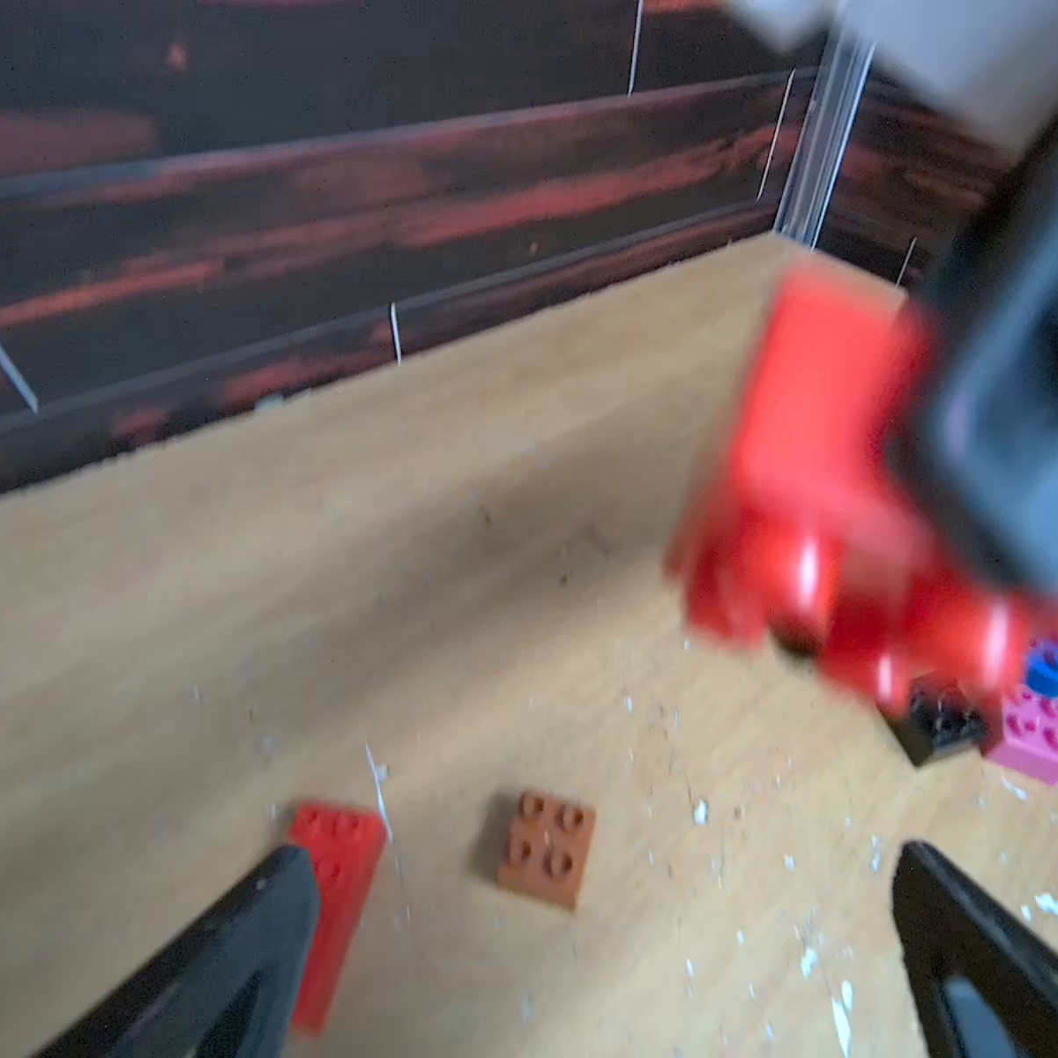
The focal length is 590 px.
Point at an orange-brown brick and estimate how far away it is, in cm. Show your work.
Location: (546, 861)
Endpoints: (506, 837), (587, 860)
Apparent span = sqrt((587 - 506)**2 + (860 - 837)**2) = 84 px
Physical span ~ 3.1 cm
Distance from the camera = focal length * physical span / apparent span = 590 * 3.1 / 84 = 21.8 cm
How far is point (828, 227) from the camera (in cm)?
68.0
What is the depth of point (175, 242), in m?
0.337
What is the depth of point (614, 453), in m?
0.415
